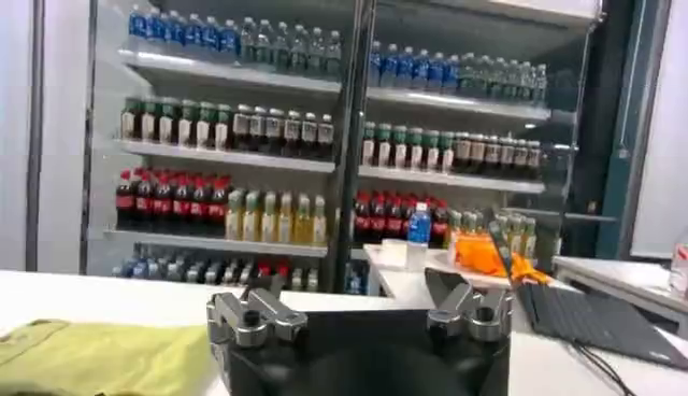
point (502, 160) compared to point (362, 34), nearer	point (362, 34)
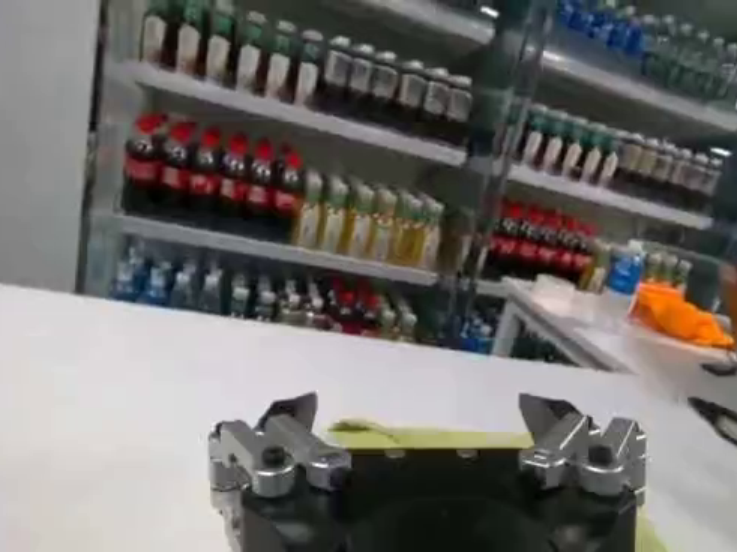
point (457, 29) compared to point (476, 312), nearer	point (457, 29)
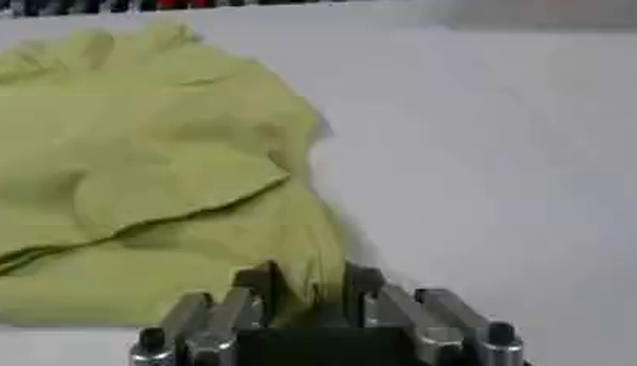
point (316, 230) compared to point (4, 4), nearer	point (316, 230)
